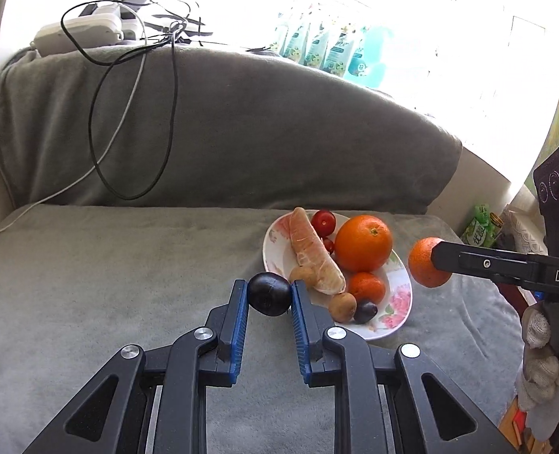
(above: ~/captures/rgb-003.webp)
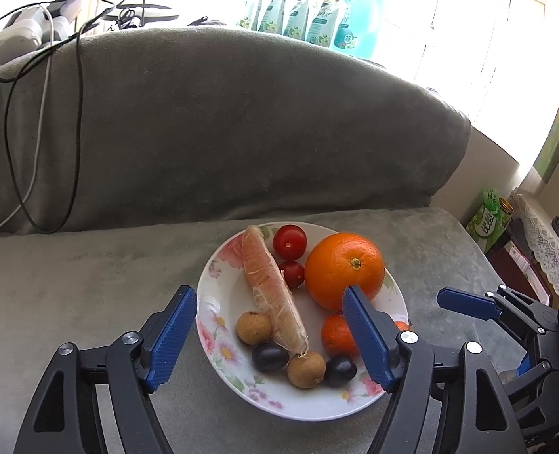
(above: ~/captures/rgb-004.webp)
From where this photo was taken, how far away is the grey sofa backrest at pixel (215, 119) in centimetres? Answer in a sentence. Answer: The estimated depth of the grey sofa backrest at pixel (215, 119) from the camera is 20.2 centimeters.
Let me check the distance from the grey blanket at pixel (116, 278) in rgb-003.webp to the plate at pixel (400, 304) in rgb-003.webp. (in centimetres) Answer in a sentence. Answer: As the crow flies, the grey blanket at pixel (116, 278) in rgb-003.webp to the plate at pixel (400, 304) in rgb-003.webp is 29.1 centimeters.
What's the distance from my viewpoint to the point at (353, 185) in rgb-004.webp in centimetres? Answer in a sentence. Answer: The z-distance from the camera to the point at (353, 185) in rgb-004.webp is 32.7 centimeters.
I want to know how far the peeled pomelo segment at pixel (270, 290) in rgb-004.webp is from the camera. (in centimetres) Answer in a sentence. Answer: The picture puts the peeled pomelo segment at pixel (270, 290) in rgb-004.webp at a depth of 18.1 centimeters.
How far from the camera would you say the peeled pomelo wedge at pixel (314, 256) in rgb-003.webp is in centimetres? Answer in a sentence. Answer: The peeled pomelo wedge at pixel (314, 256) in rgb-003.webp lies at roughly 24.9 centimeters from the camera.
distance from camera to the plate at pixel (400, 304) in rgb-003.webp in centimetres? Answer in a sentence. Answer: Looking through the camera, the plate at pixel (400, 304) in rgb-003.webp is about 23.3 centimeters away.
